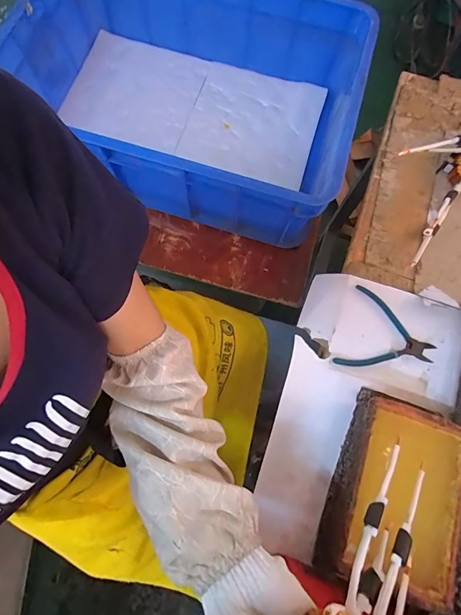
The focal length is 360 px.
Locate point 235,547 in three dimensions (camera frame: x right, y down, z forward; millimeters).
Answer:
(4, 201, 321)

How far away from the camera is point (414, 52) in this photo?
1.660m

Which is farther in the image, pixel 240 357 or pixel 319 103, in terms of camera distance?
pixel 319 103

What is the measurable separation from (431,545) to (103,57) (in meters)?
1.056

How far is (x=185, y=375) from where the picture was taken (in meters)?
0.371

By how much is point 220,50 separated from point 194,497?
84.3 cm

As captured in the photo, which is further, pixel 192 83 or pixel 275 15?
pixel 192 83

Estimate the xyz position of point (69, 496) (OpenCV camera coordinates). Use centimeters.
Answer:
(-18.6, 21.6, 42.8)

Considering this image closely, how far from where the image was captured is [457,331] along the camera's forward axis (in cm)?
54.8

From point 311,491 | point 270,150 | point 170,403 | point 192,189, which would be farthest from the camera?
point 270,150

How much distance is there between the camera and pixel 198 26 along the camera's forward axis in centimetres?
70.8

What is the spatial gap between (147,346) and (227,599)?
0.217 metres

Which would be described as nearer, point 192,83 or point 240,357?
point 240,357

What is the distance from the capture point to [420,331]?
0.547m

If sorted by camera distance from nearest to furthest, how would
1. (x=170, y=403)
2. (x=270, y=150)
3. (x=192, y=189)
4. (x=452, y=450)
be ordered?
1. (x=170, y=403)
2. (x=452, y=450)
3. (x=192, y=189)
4. (x=270, y=150)

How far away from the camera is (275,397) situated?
0.728 m

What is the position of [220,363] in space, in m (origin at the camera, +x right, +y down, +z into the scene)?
(-0.016, 0.090, 0.594)

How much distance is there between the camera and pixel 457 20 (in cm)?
145.1

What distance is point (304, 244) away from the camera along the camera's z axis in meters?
0.708

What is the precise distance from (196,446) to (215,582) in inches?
3.98

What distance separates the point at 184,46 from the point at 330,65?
32.7 centimetres

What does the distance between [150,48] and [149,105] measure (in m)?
0.152

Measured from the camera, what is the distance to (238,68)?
76.8 centimetres
